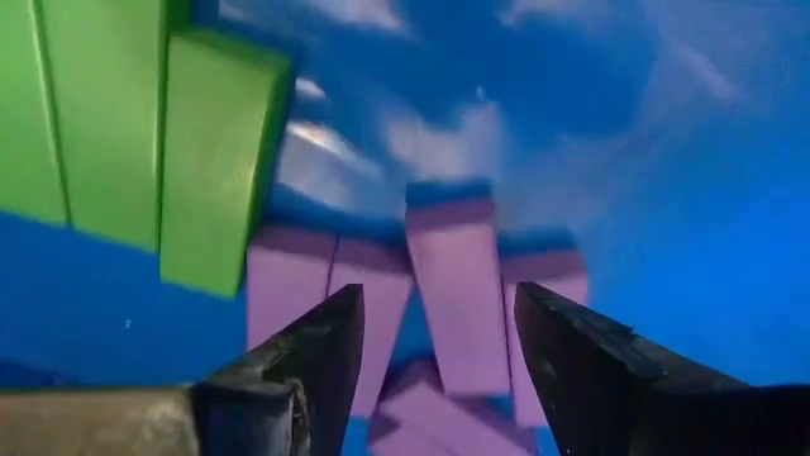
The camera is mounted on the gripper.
**Question:** Ignore everything else; how wide is the purple block at 451,229?
**Answer:** Roughly 2.6 centimetres.

**Question:** Estimate how far the purple block at 451,229 lies from the pink block at 554,270 in the physical scene.
**Answer:** Roughly 3.8 centimetres.

**Question:** The pink block at 554,270 — depth?
**Answer:** Roughly 13.2 centimetres.

